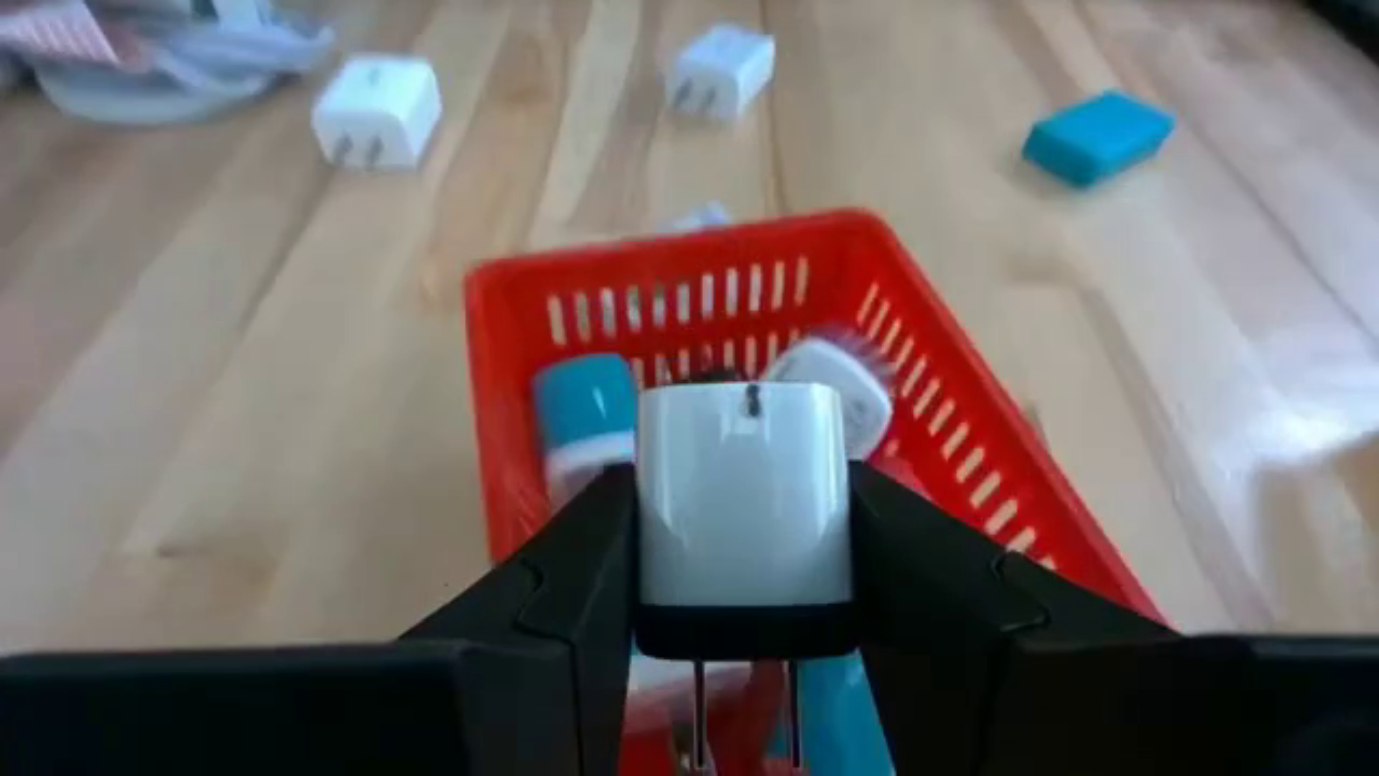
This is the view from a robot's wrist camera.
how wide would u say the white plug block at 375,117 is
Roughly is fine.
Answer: approximately 49 mm
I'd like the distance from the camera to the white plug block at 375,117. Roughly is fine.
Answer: approximately 279 mm
